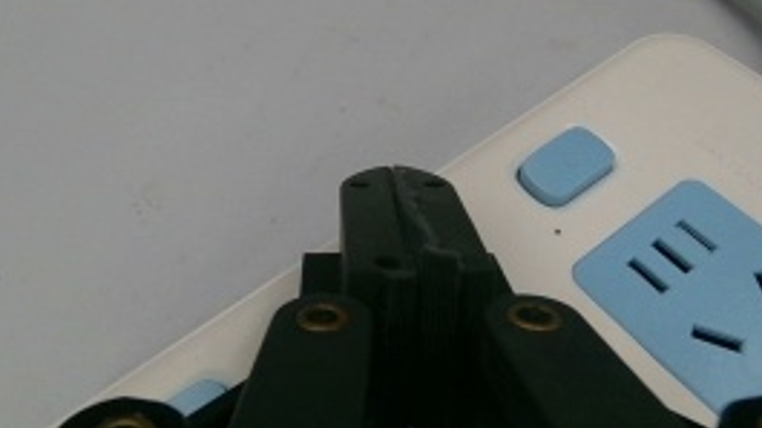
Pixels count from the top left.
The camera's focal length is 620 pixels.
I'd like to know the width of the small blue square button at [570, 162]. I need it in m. 0.012 metres.
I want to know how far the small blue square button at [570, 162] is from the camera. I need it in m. 0.116 metres.
